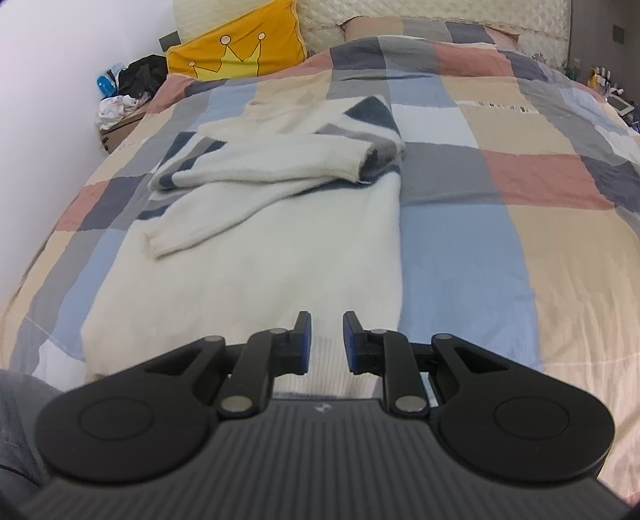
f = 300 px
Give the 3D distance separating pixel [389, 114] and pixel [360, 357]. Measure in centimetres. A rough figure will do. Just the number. 51
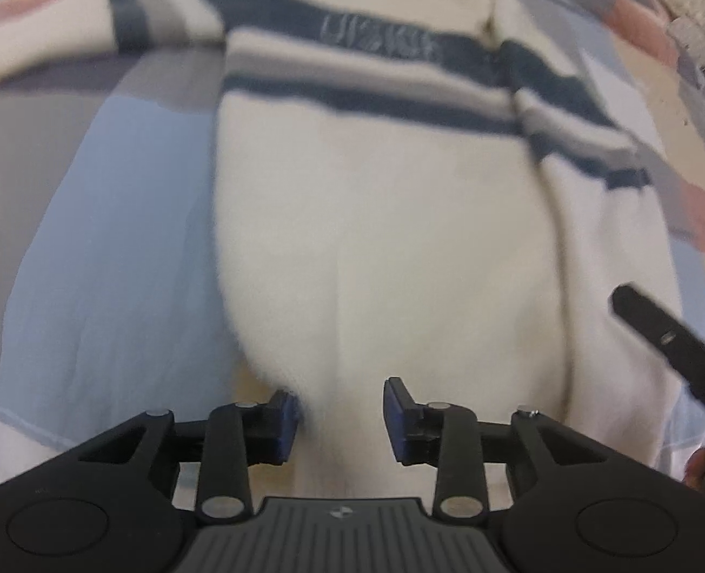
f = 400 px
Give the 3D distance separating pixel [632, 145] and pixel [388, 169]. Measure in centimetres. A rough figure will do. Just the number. 35
